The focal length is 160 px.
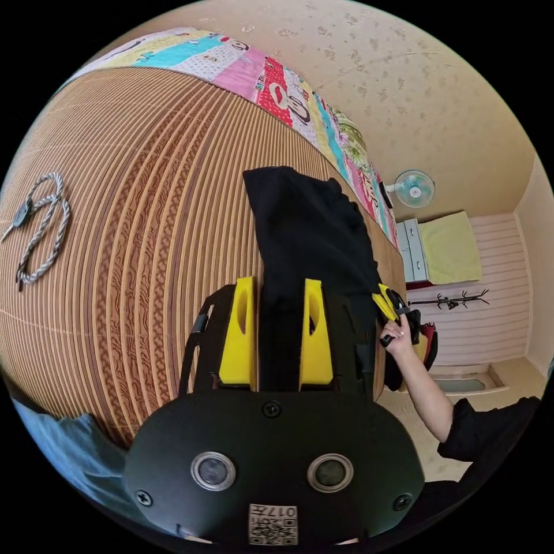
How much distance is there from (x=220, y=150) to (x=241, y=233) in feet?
0.474

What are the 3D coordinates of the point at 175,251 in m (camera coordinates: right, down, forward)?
(-0.113, -0.034, 0.154)

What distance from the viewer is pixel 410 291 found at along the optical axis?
7.840 feet

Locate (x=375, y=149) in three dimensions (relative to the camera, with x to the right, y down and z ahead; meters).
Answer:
(0.925, -1.278, 1.077)

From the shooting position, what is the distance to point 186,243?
0.163 meters

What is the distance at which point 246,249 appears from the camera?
0.713 feet

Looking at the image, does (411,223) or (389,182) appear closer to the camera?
(389,182)

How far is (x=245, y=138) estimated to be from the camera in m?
0.226

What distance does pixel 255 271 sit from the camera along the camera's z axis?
226mm

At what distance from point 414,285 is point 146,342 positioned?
10.916 ft

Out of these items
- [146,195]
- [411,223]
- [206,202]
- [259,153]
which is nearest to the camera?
[146,195]

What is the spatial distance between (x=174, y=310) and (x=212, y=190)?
15.8 cm

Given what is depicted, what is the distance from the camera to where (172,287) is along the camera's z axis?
15.0cm

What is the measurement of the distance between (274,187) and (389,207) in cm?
178.5

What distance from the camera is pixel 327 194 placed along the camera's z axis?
33.4 centimetres

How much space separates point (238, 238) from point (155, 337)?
0.156m

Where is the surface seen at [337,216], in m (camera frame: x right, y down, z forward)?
(0.143, -0.163, 0.364)

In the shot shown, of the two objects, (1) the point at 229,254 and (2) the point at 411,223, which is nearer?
(1) the point at 229,254

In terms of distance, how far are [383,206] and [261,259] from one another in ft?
4.859

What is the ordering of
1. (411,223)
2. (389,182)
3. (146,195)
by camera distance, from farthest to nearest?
(411,223) → (389,182) → (146,195)

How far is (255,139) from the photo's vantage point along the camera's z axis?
240 millimetres

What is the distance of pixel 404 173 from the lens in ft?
3.459
